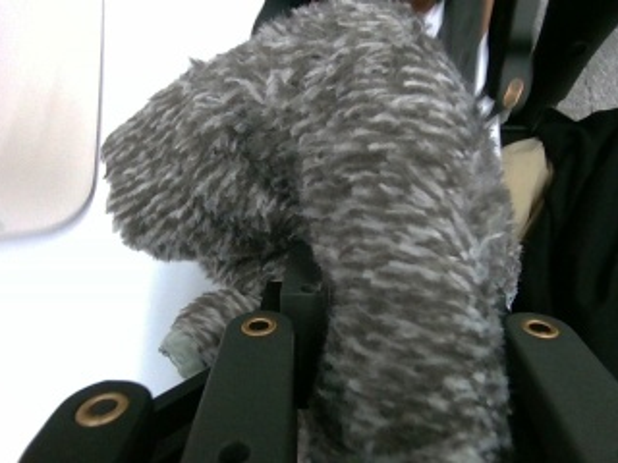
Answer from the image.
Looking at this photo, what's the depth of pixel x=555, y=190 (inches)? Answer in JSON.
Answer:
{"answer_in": 13.7}
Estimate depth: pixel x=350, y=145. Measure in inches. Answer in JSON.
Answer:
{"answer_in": 2.9}
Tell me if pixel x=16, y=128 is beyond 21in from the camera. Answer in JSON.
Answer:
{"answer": false}
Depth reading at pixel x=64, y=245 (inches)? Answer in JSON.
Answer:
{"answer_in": 10.3}
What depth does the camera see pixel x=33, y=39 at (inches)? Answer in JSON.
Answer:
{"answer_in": 11.3}
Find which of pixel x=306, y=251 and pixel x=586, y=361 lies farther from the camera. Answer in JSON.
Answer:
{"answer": "pixel x=306, y=251"}
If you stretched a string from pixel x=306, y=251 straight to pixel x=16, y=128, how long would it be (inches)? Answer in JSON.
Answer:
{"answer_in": 10.4}
